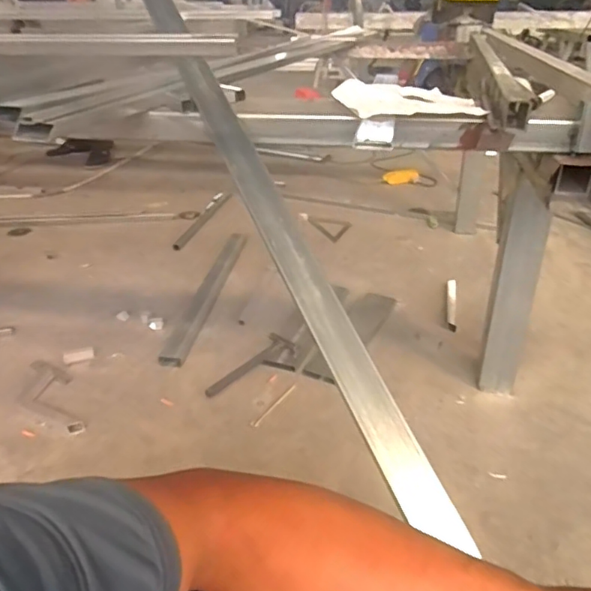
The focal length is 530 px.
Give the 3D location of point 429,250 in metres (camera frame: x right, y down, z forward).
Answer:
(0.532, -0.180, 2.113)

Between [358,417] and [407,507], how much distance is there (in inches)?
4.08

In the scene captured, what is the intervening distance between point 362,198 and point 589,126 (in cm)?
192.7

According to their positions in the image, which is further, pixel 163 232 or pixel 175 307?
pixel 163 232

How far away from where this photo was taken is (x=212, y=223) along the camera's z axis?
7.674 ft

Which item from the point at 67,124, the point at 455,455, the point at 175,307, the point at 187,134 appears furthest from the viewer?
the point at 175,307

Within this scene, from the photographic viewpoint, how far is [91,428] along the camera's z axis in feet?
3.932

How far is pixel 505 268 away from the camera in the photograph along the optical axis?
1160mm

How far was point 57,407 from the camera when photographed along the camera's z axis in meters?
1.268

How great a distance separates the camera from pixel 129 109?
85.7 cm

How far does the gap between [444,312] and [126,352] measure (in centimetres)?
95.1

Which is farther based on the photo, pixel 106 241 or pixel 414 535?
pixel 106 241

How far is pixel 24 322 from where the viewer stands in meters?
1.650

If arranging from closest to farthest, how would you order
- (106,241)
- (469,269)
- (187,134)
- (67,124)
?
(67,124) → (187,134) → (469,269) → (106,241)

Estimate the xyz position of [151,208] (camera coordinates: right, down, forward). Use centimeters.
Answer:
(-73.1, -44.5, 271.0)

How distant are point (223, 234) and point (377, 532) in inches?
76.00

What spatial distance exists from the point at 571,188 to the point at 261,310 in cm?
99.2

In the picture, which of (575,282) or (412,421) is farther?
(575,282)

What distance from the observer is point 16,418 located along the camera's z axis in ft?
4.003

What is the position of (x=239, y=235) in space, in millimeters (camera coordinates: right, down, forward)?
(-229, -244, 2180)

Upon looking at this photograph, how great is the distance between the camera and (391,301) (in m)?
1.704

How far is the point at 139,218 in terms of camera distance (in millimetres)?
2466

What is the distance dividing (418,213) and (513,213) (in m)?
1.402
